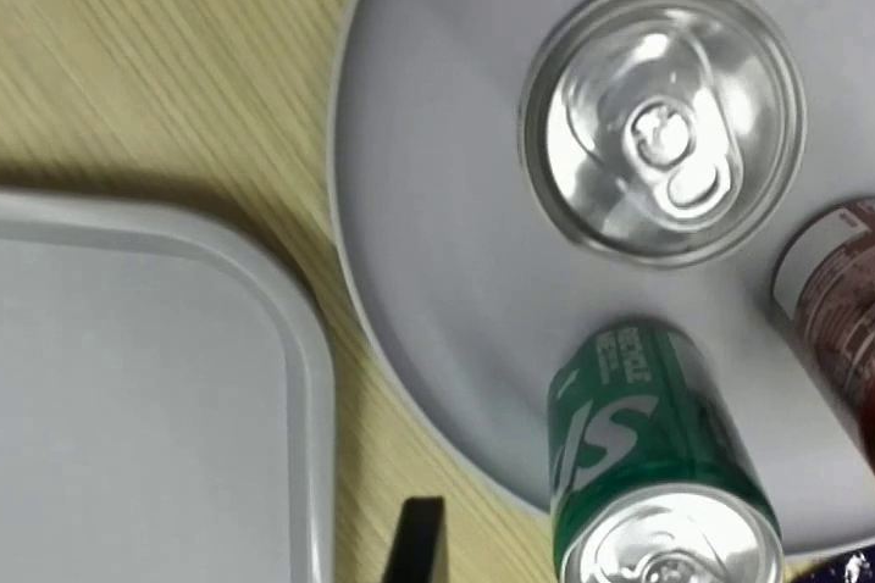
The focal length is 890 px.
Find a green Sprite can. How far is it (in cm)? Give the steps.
Pixel: (660, 511)
Edge pixels: (554, 538), (743, 452)
Apparent span = sqrt((743 - 554)^2 + (538 - 452)^2) = 208 px
True span ≈ 5.2 cm
Distance from the camera = focal length * true span / apparent span = 890 * 5.2 / 208 = 22.2 cm
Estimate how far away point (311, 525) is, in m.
0.320
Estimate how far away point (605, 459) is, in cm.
22.1
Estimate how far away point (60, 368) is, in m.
0.309
